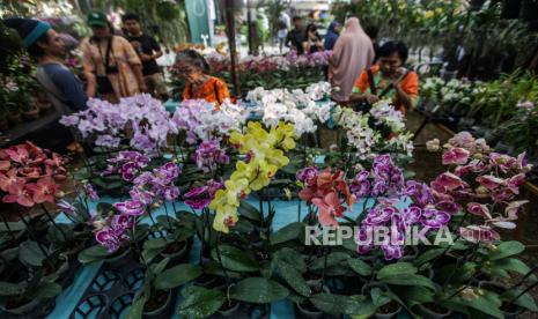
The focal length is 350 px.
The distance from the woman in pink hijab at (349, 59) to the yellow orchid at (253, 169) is 2.72 m.
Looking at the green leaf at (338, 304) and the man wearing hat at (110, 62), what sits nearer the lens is the green leaf.
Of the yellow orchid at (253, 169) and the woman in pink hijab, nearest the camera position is the yellow orchid.
